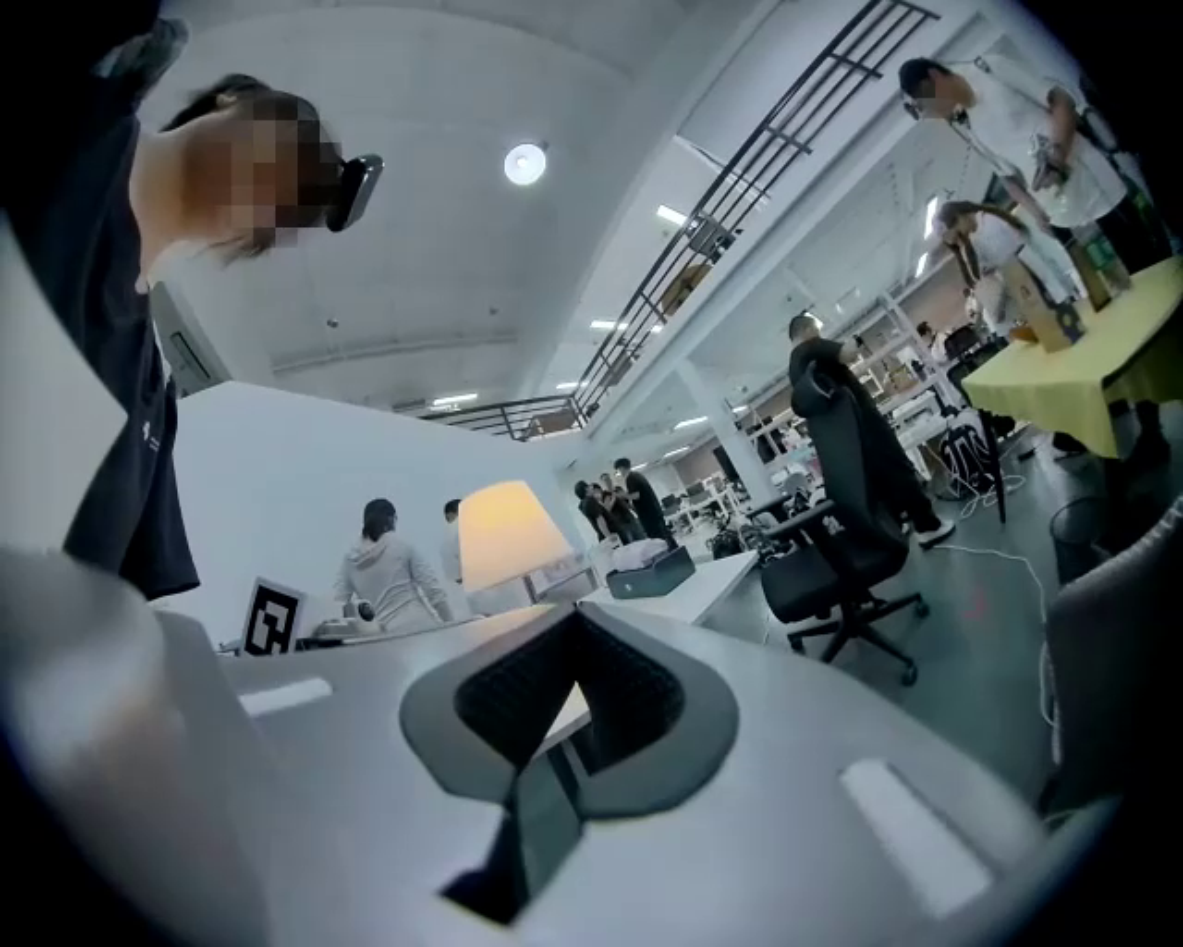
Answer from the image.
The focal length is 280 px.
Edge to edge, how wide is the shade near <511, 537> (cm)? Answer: 15.6 centimetres.
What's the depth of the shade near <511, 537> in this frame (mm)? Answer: 423 millimetres.
